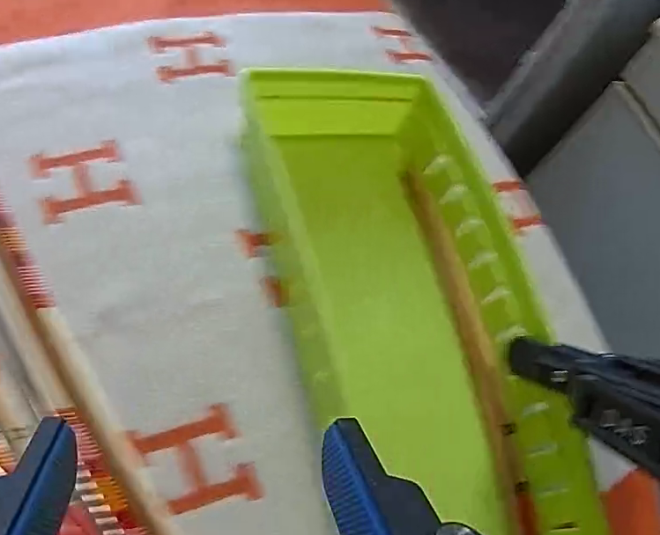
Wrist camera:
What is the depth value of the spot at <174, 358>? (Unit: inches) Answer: Roughly 8.9 inches from the viewpoint.
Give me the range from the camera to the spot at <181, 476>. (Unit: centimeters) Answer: Close to 20.3 centimeters.
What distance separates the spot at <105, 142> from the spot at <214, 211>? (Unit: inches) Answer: About 2.8 inches apart.
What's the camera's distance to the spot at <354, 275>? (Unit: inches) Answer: I'd estimate 10.8 inches.
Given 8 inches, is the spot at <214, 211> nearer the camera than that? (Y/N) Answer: N
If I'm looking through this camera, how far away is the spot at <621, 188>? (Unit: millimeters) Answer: 614 millimeters.
